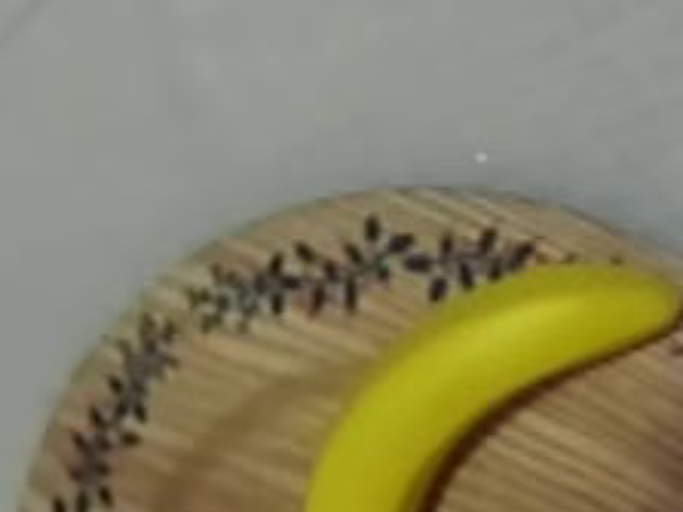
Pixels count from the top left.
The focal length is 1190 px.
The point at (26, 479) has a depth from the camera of 418 millimeters.
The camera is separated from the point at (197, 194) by 405 millimeters.
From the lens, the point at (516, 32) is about 356 millimeters away.
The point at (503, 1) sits 358 millimeters from the camera.
